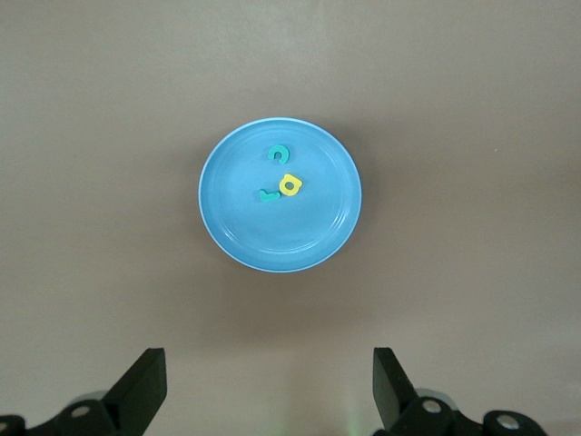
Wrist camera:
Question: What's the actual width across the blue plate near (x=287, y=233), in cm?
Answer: I'd put it at 19.6cm.

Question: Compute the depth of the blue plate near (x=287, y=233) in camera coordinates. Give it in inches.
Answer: The depth is 18.2in.

